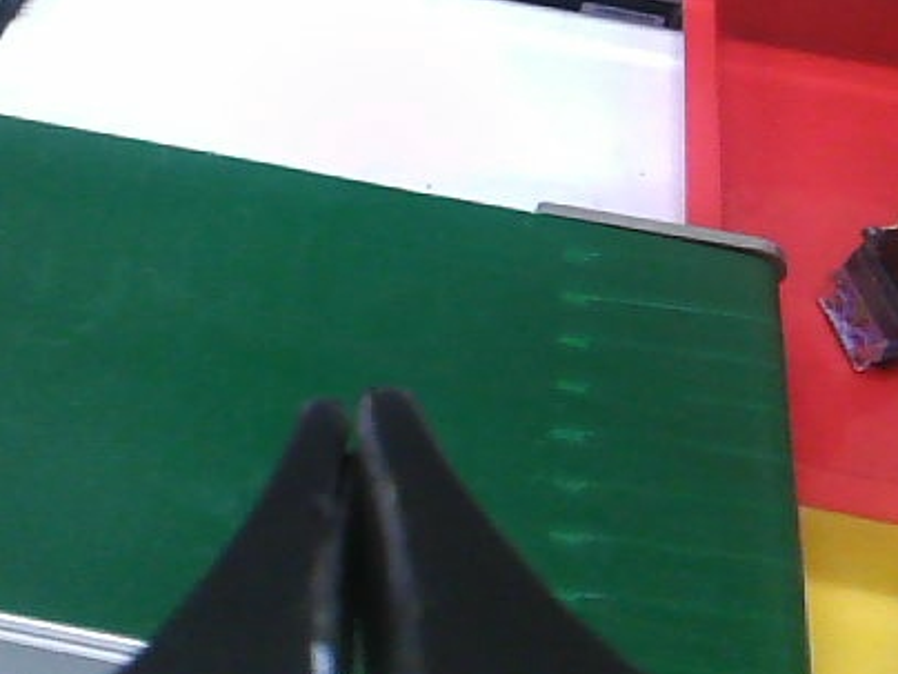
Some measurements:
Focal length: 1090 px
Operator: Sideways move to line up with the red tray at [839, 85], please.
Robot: Right by 0.216 meters
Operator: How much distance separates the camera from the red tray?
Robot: 0.484 meters
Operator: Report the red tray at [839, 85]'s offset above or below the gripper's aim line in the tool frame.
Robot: Down by 0.058 meters
